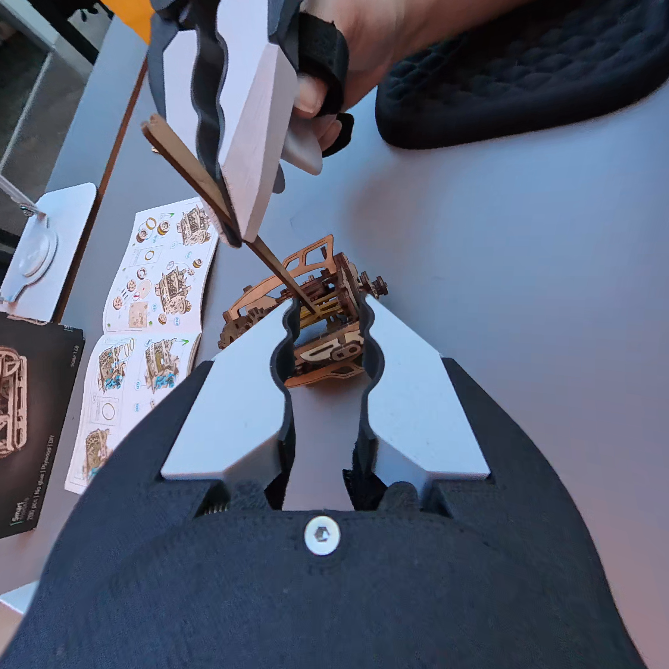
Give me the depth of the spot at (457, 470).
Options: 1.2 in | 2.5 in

2.5 in

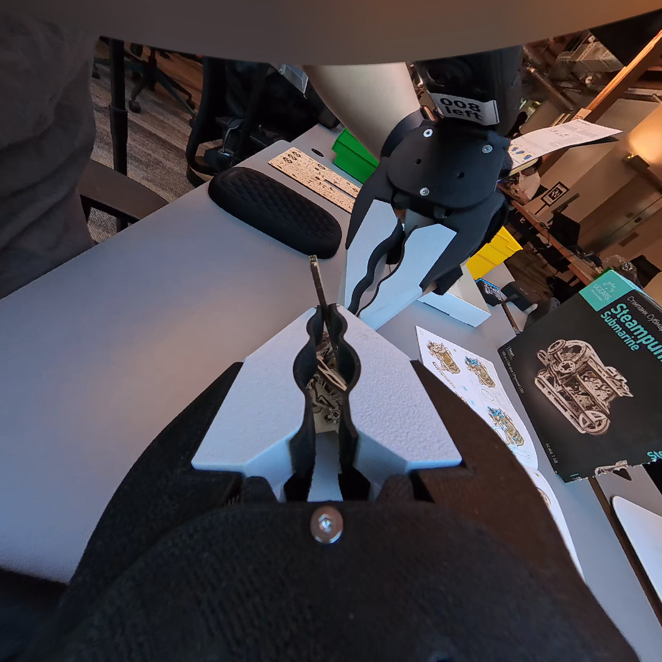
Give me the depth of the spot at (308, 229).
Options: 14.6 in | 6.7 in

14.6 in

